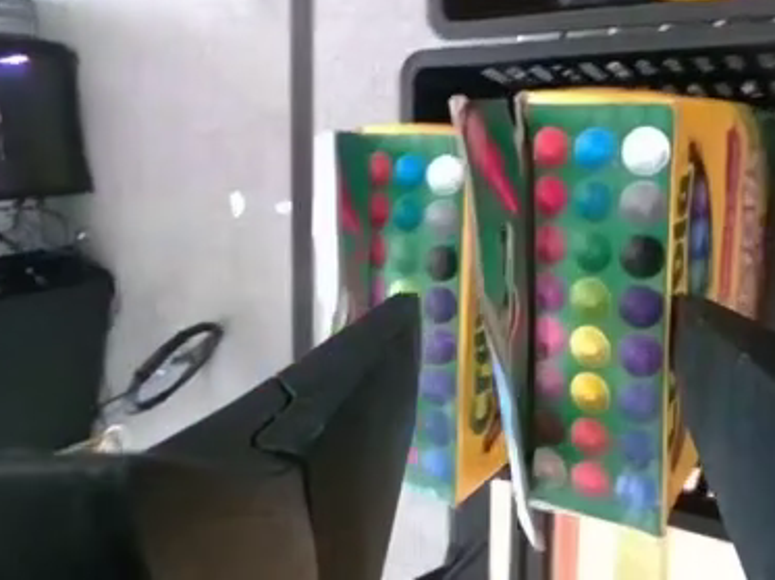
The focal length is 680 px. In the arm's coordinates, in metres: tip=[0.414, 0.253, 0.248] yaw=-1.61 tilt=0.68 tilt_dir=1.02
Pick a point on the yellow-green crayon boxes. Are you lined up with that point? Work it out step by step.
Yellow-green crayon boxes: at (599, 310)
Spot straight below the gripper: (568, 323)
Error right in the picture ≈ 0.006 m
Error up in the picture ≈ 0.002 m
Picture right, in the arm's axes = (cos(yaw), sin(yaw)) = (cos(-1.61), sin(-1.61)) = (-0.039, -0.999)
Picture up, in the arm's axes = (-sin(yaw), cos(yaw)) = (0.999, -0.039)
Move = error right * picture right + error up * picture up = 0.006 * (-0.039, -0.999) + 0.002 * (0.999, -0.039) = (0.002, -0.006) m
Goal = tip + move = (0.414, 0.253) + (0.002, -0.006) = (0.416, 0.247) m
Distance to move = sqrt(0.002^2 + (-0.006)^2) = 0.006 m
Lined up (within 0.02 m)? 0.006 < 0.02, so yes
